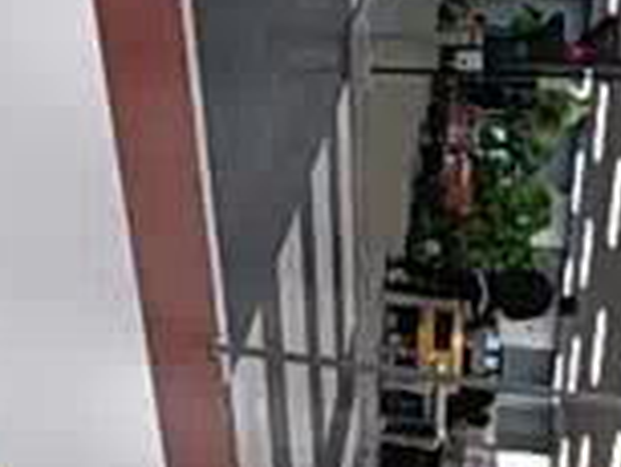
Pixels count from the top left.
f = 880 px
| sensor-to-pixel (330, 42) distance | 592.7 centimeters |
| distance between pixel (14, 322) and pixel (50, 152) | 8.9 centimeters |
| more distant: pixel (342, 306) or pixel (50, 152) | pixel (342, 306) |
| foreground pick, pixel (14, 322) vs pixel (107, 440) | pixel (14, 322) |
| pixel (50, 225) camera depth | 45.1 centimeters |
